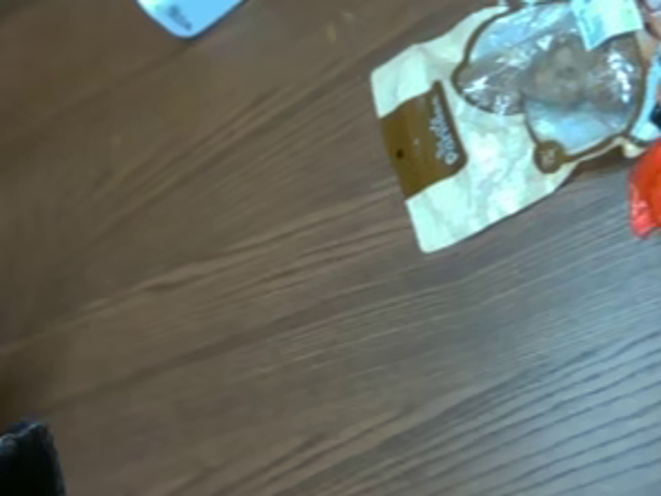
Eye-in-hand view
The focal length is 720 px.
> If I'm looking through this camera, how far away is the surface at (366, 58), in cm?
~57.7 centimeters
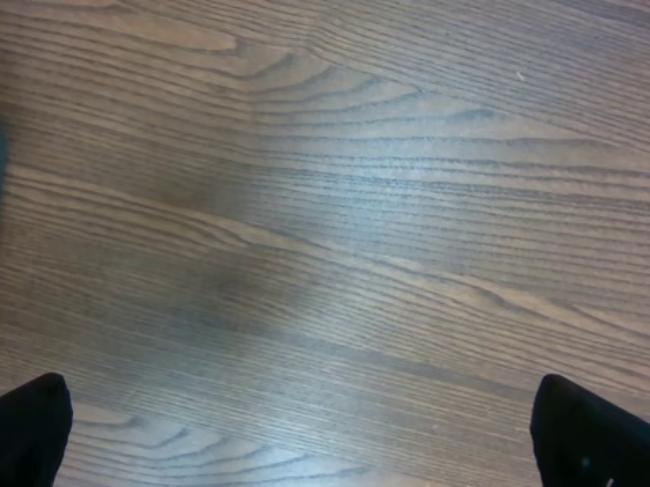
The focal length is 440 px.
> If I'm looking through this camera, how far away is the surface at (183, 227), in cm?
~31.0 centimeters
